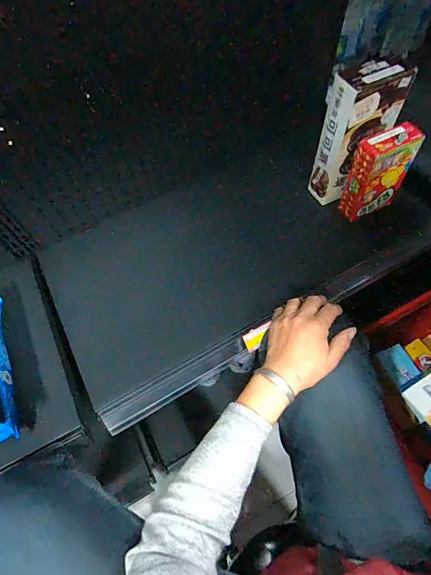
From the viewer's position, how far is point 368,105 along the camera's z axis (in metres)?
0.500

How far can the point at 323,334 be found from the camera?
437 mm

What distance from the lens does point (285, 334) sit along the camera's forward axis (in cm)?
44.6

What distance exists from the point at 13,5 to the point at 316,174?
1.763 feet

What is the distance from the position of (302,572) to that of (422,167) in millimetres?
889

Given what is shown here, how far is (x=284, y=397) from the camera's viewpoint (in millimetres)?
417

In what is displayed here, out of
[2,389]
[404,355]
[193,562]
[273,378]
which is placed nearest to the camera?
[193,562]

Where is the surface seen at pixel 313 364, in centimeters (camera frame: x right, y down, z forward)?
(12.4, 9.7, 42.6)

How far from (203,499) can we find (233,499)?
35 millimetres

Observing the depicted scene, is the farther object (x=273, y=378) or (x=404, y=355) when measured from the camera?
(x=404, y=355)

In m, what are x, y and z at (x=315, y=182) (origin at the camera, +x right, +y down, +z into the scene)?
(0.190, -0.198, 0.639)

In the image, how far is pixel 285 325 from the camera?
453 mm

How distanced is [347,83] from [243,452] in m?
0.507

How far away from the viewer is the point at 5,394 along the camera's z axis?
0.491 metres

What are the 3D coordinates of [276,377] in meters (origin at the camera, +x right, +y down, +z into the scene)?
(0.076, 0.112, 0.419)

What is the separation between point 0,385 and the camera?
0.491 m

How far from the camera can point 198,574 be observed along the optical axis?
0.325 meters

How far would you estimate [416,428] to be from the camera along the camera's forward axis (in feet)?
1.946

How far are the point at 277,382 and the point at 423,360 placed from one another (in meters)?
0.430

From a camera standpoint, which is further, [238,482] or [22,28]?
[22,28]

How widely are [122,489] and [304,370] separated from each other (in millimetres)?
544

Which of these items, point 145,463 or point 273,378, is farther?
point 145,463

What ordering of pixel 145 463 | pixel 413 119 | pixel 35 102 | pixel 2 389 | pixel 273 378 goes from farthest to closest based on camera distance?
pixel 413 119
pixel 145 463
pixel 35 102
pixel 2 389
pixel 273 378
